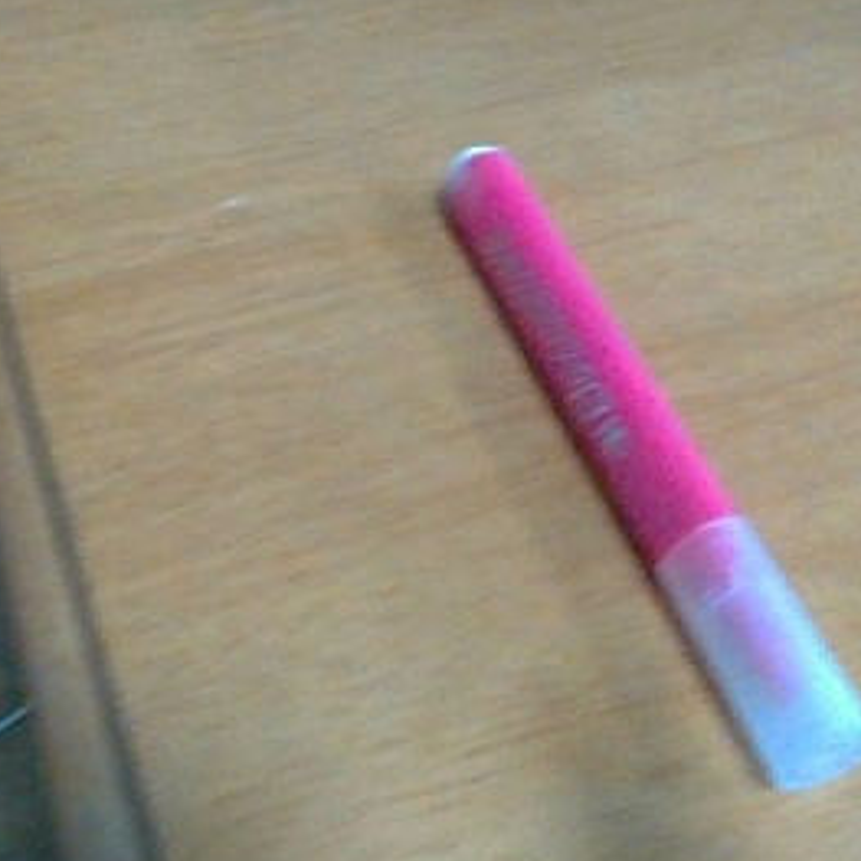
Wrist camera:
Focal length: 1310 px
Question: How far is the pink marker from me, looking through this camera? A rough figure will do. Reply in plain English.
Answer: Estimated at 0.21 metres.

Question: Does the pink marker fit in 0.03 metres of space side to side? (Y/N)
Answer: Y.

